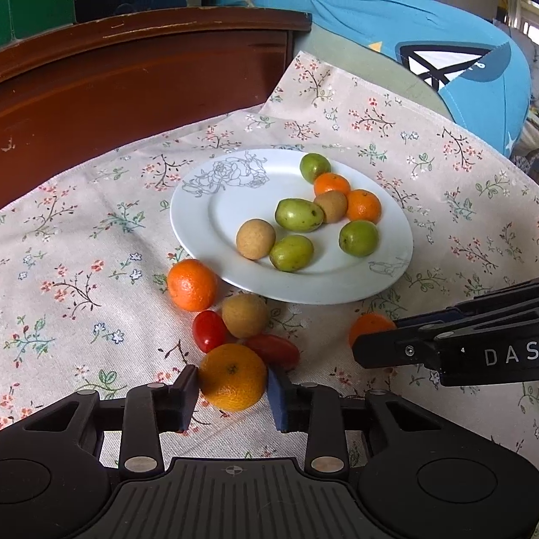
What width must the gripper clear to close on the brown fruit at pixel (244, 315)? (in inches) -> The brown fruit at pixel (244, 315): about 1.1 in.
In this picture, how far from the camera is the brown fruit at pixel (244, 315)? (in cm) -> It's roughly 17.9 cm from the lens.
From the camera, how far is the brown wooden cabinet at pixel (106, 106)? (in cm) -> I'd say 27.4 cm.
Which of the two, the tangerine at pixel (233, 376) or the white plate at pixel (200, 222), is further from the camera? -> It's the white plate.
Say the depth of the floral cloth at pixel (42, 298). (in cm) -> Its depth is about 20.9 cm.
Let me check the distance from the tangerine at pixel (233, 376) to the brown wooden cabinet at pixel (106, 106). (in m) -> Around 0.303 m.
